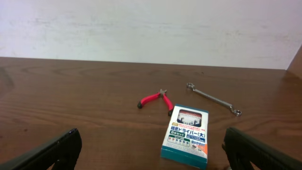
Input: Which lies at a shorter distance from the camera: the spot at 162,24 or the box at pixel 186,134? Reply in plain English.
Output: The box at pixel 186,134, by the look of it.
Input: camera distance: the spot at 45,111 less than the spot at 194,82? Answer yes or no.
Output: Yes.
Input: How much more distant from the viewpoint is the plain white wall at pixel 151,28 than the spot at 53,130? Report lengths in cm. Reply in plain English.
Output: Close to 23.7 cm.
